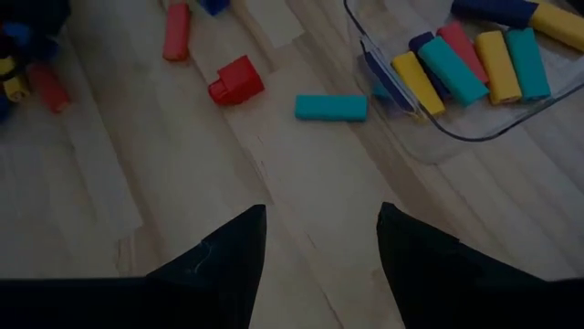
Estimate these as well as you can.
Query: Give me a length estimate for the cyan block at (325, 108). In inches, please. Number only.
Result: 3.0
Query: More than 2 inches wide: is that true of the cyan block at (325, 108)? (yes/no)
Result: no
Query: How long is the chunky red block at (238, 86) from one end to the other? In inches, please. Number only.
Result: 2.3
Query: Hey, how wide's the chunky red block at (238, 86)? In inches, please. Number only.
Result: 1.6
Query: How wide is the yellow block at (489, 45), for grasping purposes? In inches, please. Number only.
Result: 1.0
